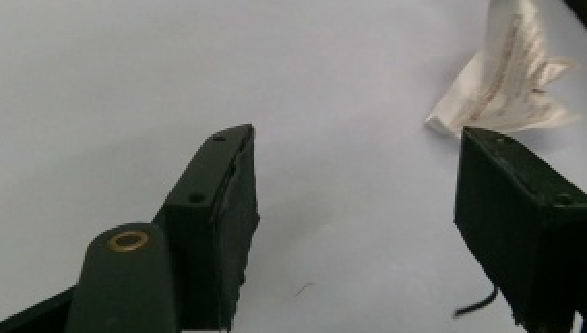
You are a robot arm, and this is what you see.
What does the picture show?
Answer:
A black two-fingered gripper is open above a plain pale surface, with a crumpled, printed piece of whitish paper or wrapper at the upper right.
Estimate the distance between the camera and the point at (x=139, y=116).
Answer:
14.4 centimeters
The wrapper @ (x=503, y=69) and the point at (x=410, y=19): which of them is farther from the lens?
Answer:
the point at (x=410, y=19)
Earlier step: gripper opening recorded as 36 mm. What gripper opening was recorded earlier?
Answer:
36 mm
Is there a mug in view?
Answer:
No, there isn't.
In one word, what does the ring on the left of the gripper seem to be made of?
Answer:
Brass
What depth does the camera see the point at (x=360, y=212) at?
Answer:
14.0 centimeters
